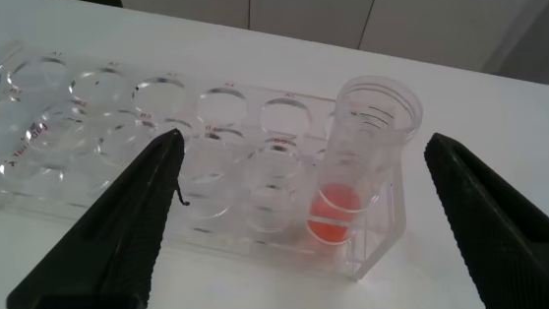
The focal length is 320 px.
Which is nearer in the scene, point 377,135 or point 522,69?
point 377,135

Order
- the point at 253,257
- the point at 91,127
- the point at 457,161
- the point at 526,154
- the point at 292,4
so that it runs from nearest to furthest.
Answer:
the point at 457,161 → the point at 91,127 → the point at 253,257 → the point at 526,154 → the point at 292,4

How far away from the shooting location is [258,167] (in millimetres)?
168

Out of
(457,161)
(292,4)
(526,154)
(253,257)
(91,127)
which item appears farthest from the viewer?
(292,4)

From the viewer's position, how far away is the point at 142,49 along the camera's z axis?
314mm

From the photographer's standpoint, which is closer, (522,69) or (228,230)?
(228,230)

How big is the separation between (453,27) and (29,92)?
934mm

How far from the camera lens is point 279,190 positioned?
0.553ft

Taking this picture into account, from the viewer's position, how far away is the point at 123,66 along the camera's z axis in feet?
0.633

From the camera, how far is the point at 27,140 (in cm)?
16.5

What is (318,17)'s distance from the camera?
1.064 meters

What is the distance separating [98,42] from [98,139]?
7.87 inches

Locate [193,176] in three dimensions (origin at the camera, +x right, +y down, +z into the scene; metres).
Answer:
(-0.043, 0.012, 0.168)

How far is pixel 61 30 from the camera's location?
0.322m

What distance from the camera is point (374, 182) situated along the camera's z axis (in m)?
0.142

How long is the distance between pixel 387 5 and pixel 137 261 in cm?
105.2

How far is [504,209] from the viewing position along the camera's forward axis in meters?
0.083

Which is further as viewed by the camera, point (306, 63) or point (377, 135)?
point (306, 63)

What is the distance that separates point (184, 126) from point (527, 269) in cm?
15.4

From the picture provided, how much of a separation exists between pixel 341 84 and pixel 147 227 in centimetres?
25.3

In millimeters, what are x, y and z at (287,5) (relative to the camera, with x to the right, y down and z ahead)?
(44, -494, 1047)

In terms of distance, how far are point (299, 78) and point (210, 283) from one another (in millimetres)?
199

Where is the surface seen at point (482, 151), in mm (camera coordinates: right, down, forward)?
(175, -3, 266)
